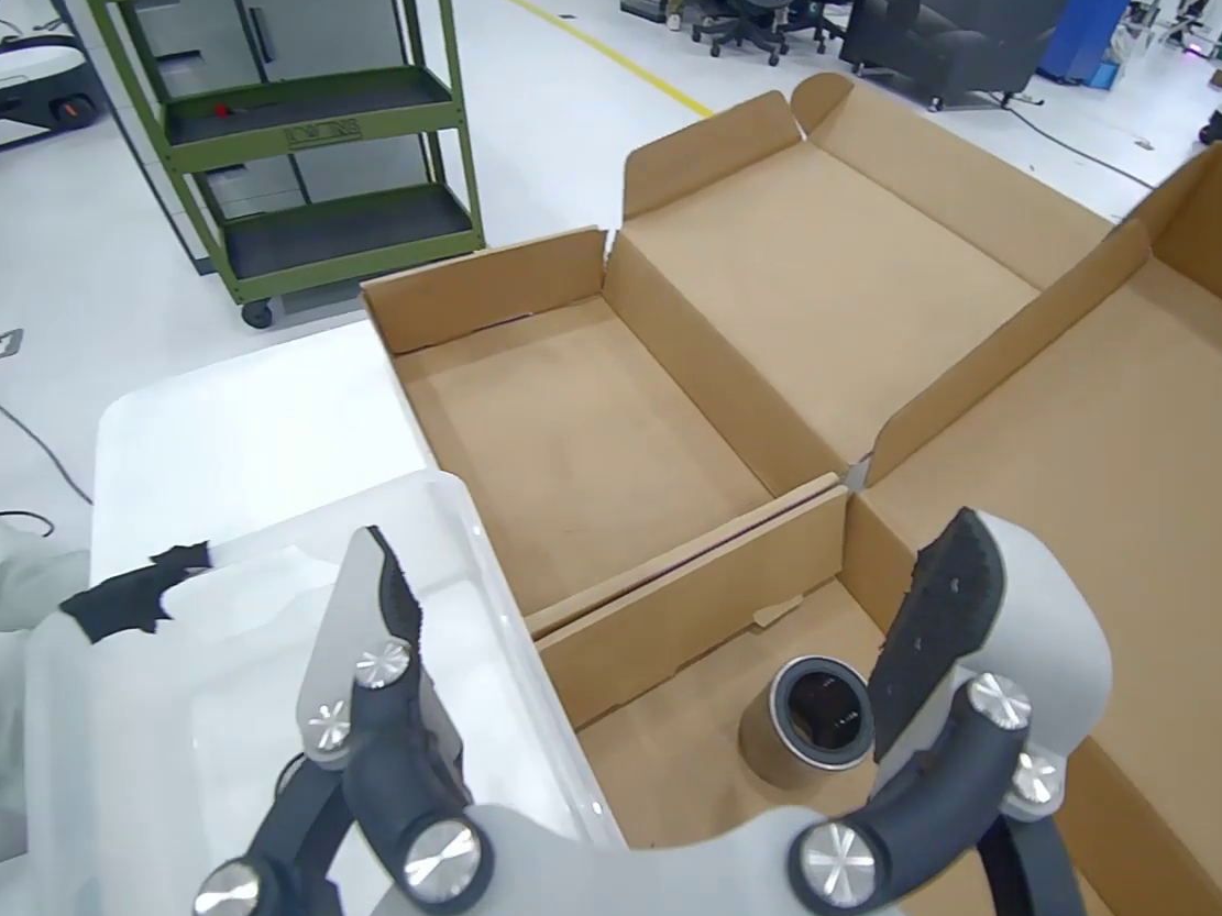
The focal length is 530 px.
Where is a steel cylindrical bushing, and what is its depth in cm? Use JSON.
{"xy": [830, 723], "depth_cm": 24.7}
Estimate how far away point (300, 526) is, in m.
0.25
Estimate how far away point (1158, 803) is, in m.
0.21
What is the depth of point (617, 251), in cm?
45.9
